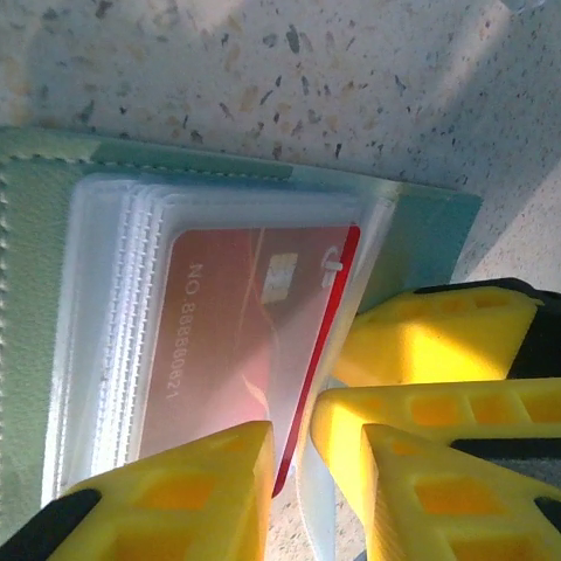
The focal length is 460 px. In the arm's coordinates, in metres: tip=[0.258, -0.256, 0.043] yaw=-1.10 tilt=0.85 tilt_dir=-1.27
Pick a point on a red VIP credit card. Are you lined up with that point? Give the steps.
Red VIP credit card: pixel (253, 292)
Spot straight below the gripper: (252, 396)
Offset right in the picture: about 0.003 m
Offset up in the picture: about 0.028 m
Picture right, in the arm's axes = (cos(yaw), sin(yaw)) = (cos(-1.10), sin(-1.10)) = (0.454, -0.891)
Picture up, in the arm's axes = (-sin(yaw), cos(yaw)) = (0.891, 0.454)
Move = offset right * picture right + offset up * picture up = 0.003 * (0.454, -0.891) + 0.028 * (0.891, 0.454) = (0.026, 0.010) m
New position = tip + move = (0.258, -0.256) + (0.026, 0.010) = (0.284, -0.246) m
Distance to move = sqrt(0.026^2 + 0.010^2) = 0.028 m
Lined up (within 0.02 m)? 0.028 >= 0.02, so no
